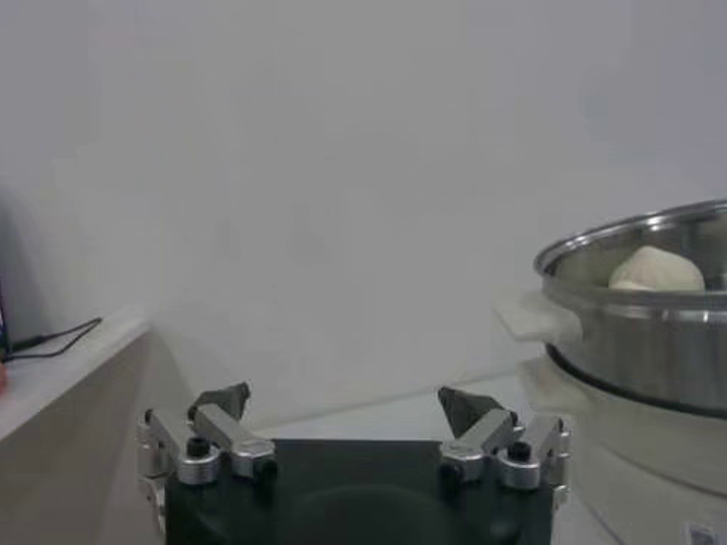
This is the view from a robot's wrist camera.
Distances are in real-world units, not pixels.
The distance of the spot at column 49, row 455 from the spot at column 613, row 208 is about 91.1 centimetres.
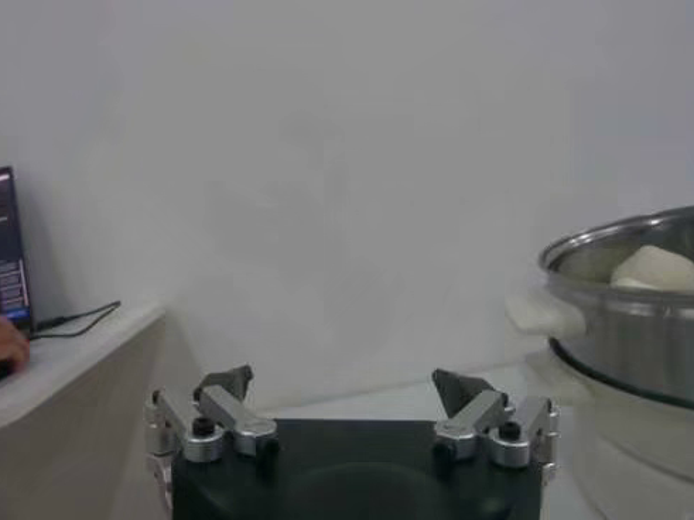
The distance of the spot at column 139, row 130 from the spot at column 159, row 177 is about 7.2 centimetres.
